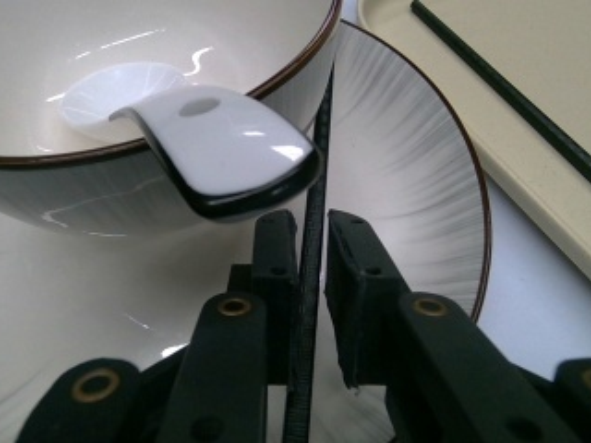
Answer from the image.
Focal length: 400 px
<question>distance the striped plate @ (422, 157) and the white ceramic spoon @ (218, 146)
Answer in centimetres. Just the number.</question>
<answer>10.2</answer>
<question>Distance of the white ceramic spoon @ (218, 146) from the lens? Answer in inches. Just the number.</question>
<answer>2.0</answer>
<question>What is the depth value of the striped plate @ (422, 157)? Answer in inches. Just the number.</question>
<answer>5.4</answer>
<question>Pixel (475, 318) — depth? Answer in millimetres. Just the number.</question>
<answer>98</answer>
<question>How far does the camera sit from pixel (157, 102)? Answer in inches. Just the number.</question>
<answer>2.6</answer>
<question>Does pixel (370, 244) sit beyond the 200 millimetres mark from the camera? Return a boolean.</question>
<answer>false</answer>
